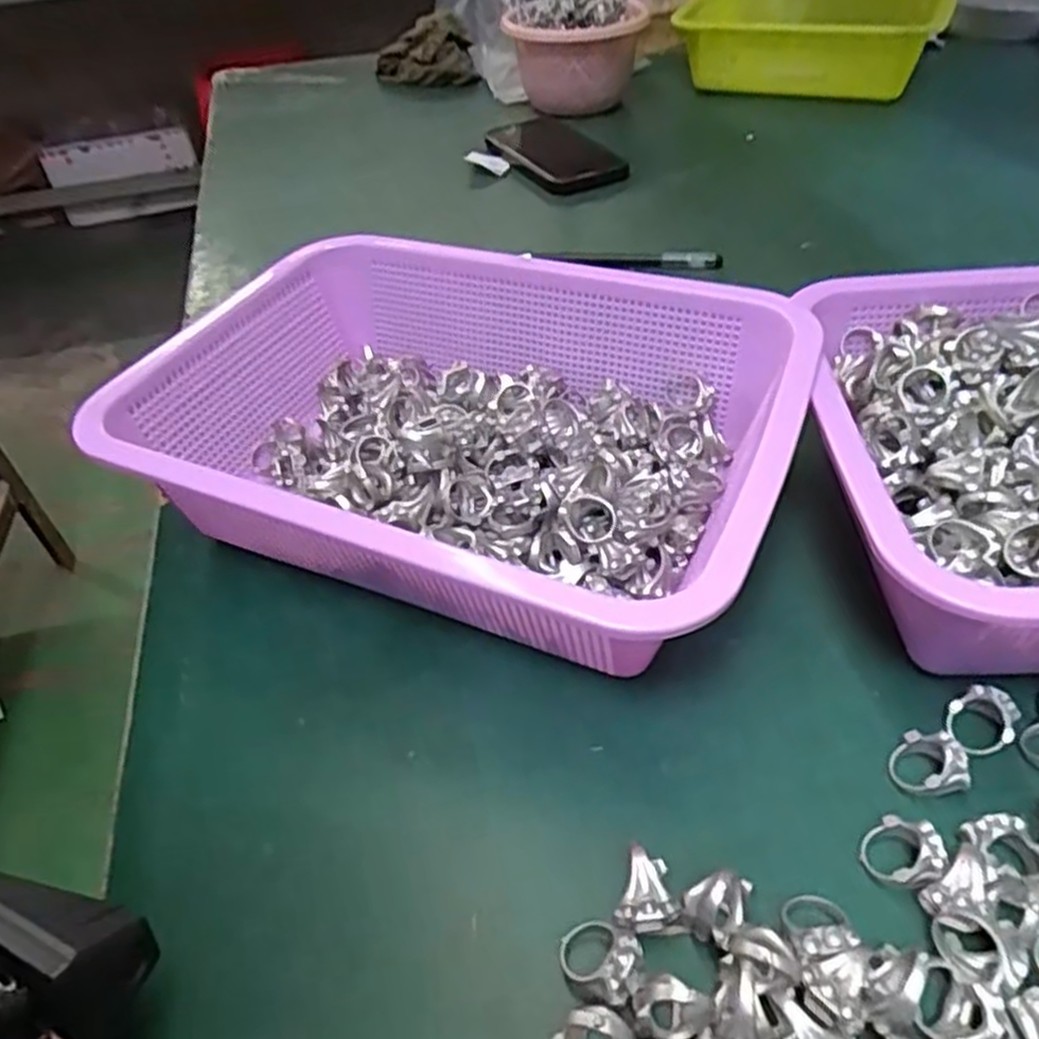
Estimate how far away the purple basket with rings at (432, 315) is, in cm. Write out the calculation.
Opposite edges: (112, 379), (738, 596)
True size: about 32.7 cm
Apparent size = sqrt((738 - 112)^2 + (596 - 379)^2) = 663 px
Focal length: about 800 px
Depth = focal length * true size / apparent size = 800 * 32.7 / 663 = 39.5 cm
